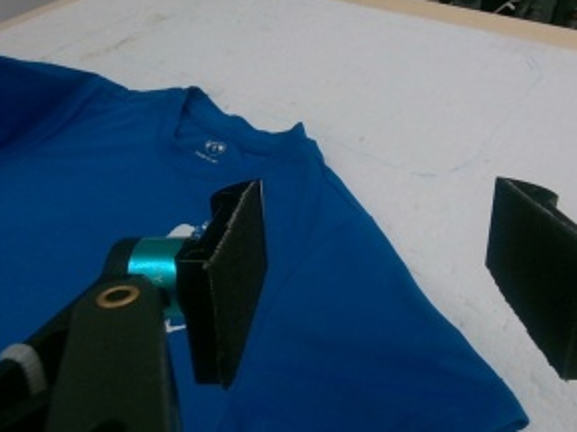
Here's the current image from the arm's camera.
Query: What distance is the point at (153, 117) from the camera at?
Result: 367 millimetres.
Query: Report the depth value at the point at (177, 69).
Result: 432 millimetres.
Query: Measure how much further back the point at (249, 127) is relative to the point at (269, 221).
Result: 72 millimetres.
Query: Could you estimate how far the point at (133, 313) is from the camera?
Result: 68 millimetres.
